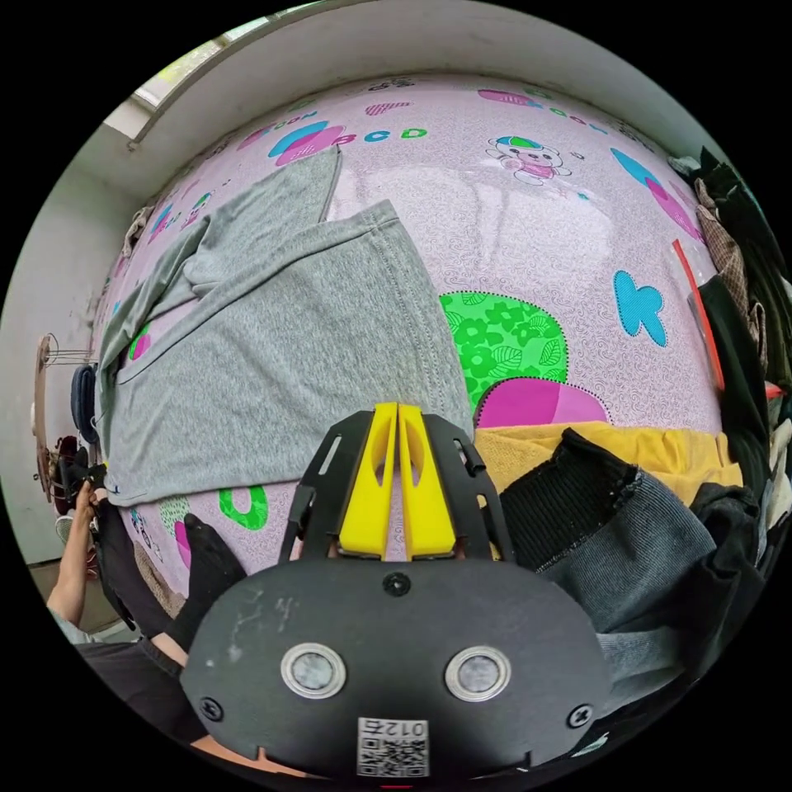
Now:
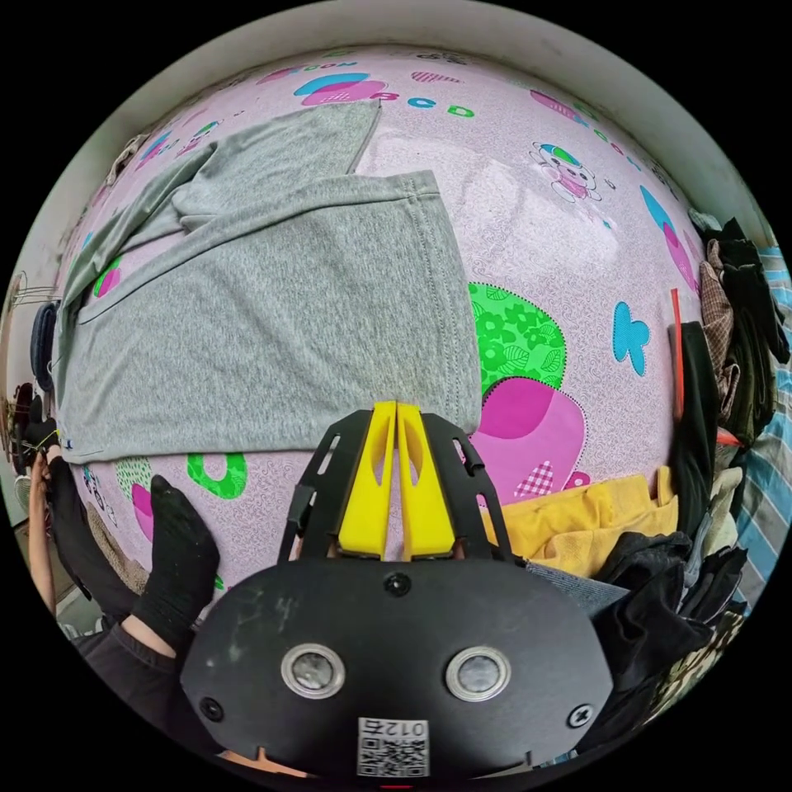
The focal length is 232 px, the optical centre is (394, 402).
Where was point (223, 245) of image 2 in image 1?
[228, 306]
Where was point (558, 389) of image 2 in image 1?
[564, 383]
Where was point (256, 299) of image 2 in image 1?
[257, 349]
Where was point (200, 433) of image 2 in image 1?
[226, 470]
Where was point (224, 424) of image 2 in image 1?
[244, 460]
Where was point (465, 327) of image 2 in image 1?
[441, 338]
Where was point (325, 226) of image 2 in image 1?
[303, 275]
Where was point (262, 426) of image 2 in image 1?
[273, 460]
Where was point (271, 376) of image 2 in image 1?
[276, 414]
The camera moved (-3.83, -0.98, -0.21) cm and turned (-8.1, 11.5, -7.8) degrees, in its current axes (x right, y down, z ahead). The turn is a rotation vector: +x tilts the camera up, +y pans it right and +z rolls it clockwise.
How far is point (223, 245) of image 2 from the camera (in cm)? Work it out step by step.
Match in image 1: (228, 306)
Lens distortion: too large to triangulate
Estimated depth ≈ 13.9 cm
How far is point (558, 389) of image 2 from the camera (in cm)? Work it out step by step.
Match in image 1: (564, 383)
Lens distortion: too large to triangulate
Estimated depth ≈ 15.8 cm
